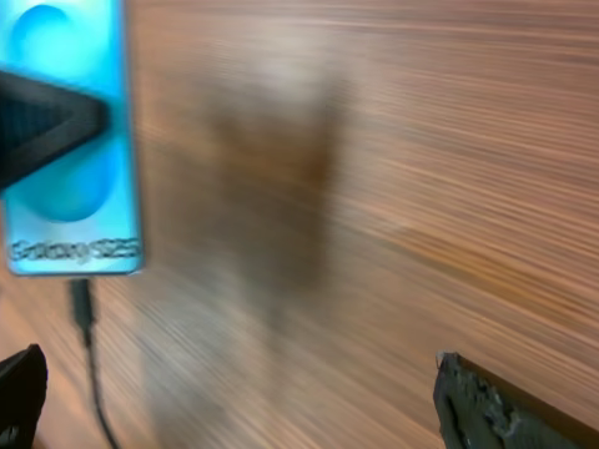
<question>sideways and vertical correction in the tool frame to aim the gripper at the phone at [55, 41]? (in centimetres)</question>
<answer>Left by 7.9 centimetres and up by 7.0 centimetres</answer>
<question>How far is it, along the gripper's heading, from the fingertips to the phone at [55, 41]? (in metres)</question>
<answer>Approx. 0.112 metres</answer>
